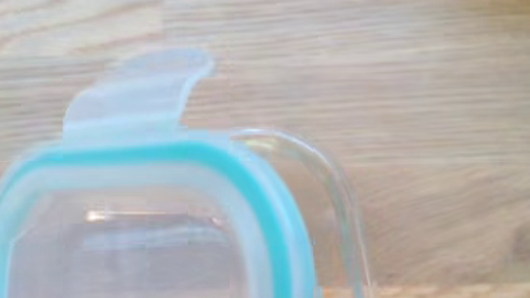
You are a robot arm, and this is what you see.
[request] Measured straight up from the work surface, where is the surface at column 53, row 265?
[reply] 0.0 cm
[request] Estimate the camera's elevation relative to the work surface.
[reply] 32.4 cm
